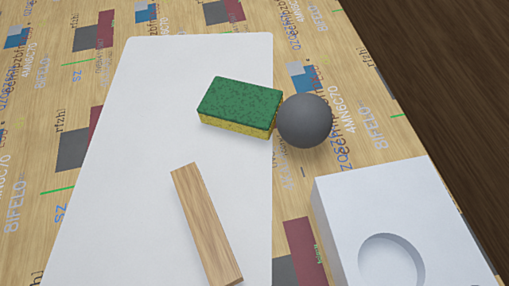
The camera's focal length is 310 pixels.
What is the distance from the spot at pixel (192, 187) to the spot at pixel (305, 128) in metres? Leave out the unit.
0.139
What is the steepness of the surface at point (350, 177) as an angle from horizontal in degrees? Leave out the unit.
0
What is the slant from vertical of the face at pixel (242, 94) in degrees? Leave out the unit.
90
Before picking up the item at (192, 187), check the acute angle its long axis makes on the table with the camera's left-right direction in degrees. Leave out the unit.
65
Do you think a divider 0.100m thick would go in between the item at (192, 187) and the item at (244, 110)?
no
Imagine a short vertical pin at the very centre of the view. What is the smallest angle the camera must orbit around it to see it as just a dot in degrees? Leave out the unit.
31
